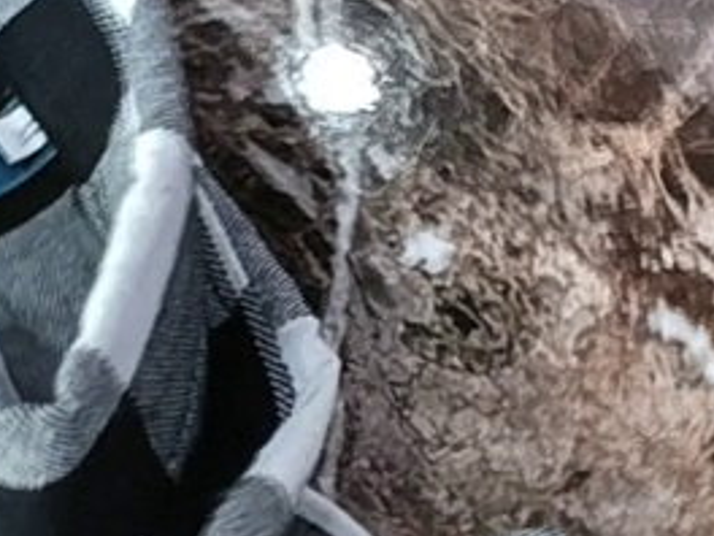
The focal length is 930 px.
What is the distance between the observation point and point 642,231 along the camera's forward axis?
0.150 m

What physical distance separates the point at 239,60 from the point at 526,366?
0.080m

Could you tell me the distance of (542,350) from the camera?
0.506 ft

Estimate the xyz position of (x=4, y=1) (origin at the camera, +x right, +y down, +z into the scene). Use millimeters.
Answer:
(-72, -56, 177)

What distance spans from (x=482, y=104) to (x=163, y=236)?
0.062 metres

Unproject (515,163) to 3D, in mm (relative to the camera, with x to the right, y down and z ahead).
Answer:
(28, -18, 159)

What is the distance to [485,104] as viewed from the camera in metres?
0.161

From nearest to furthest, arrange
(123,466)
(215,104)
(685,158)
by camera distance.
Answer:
(123,466), (685,158), (215,104)

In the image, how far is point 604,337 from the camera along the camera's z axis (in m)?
0.151

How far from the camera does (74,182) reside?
0.548 feet

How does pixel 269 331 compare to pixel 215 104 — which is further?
pixel 215 104

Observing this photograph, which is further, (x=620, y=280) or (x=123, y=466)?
(x=620, y=280)

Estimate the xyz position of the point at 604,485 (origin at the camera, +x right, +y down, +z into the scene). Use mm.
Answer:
(42, 35, 149)

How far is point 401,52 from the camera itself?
0.167 metres

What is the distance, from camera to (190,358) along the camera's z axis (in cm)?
14.1

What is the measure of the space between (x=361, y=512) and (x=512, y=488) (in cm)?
2.8

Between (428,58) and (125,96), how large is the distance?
5.5 centimetres

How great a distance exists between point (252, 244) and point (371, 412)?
0.119 feet

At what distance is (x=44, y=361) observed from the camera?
0.160 metres

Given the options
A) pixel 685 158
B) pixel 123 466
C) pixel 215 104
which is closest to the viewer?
pixel 123 466

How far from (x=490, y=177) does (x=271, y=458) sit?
0.061 meters

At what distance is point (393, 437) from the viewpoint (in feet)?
0.529
